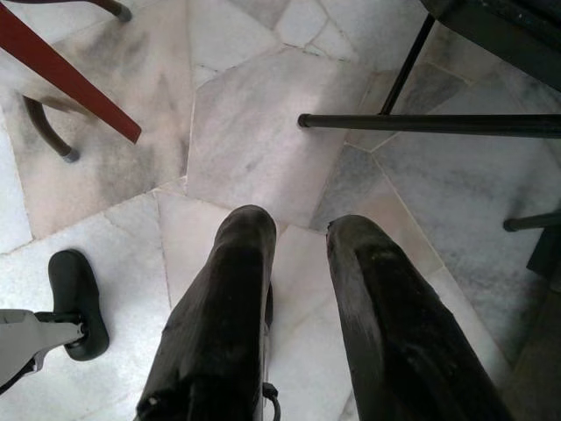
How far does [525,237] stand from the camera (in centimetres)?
66.5

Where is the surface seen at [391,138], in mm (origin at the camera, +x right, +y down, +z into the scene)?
(206, -130, 654)

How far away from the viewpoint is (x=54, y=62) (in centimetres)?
22.0

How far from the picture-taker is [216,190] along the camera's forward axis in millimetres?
640

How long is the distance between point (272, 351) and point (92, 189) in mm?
435

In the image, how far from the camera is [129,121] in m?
0.360

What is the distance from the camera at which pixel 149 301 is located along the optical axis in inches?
24.85

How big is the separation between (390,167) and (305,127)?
175 millimetres

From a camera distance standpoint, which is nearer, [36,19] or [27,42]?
[27,42]

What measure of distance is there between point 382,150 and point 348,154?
0.065m

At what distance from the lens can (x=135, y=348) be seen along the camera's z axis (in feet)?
2.062

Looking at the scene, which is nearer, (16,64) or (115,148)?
(16,64)

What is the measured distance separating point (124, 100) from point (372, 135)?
1.495ft

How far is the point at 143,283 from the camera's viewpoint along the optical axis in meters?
0.632

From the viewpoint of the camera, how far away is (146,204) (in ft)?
2.074

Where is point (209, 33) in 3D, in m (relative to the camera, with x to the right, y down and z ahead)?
(-0.129, -0.317, 0.636)

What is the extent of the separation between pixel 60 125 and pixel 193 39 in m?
0.285

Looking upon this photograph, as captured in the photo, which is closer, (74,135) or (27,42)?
(27,42)

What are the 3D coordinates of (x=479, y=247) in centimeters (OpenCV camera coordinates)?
(37.5, 7.5, 65.9)

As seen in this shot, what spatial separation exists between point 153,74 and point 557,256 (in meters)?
0.793

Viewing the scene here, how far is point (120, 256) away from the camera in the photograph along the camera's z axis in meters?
0.631
